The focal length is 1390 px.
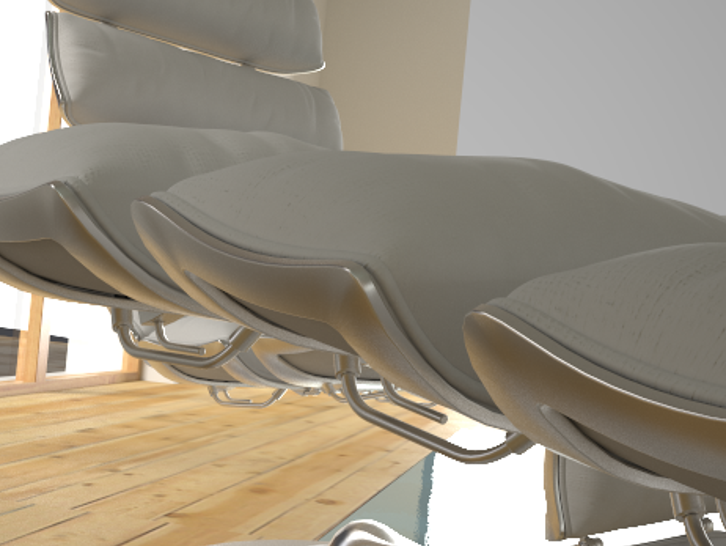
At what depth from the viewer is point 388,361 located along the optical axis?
0.43 meters

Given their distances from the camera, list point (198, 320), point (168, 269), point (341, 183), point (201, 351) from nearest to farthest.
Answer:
1. point (341, 183)
2. point (168, 269)
3. point (201, 351)
4. point (198, 320)

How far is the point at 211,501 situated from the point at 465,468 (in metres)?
1.06

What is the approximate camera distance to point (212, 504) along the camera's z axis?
2349 mm

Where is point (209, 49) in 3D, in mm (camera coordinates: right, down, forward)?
(-211, -307, 1907)

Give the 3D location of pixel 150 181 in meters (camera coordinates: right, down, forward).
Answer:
(-0.09, -0.04, 0.55)

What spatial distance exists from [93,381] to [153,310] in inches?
160

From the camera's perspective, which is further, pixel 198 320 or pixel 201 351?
pixel 198 320

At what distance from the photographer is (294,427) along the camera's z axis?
391 centimetres

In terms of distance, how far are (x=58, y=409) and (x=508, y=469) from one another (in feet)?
3.97

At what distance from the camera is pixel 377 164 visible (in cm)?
46

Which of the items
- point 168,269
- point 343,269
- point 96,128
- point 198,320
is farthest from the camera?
point 198,320

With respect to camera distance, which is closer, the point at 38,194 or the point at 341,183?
the point at 341,183

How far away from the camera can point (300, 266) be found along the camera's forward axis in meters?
0.42

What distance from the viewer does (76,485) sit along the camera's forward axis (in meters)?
2.39

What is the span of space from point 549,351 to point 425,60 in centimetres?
689

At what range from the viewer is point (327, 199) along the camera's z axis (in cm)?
44

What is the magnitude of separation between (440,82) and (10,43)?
11.9ft

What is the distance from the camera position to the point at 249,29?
190 centimetres

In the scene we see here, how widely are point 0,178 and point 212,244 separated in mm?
158

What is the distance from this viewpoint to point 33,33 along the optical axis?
396 centimetres

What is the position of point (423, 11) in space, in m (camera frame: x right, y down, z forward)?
(0.30, -1.33, 7.16)

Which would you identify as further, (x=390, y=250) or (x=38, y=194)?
(x=38, y=194)
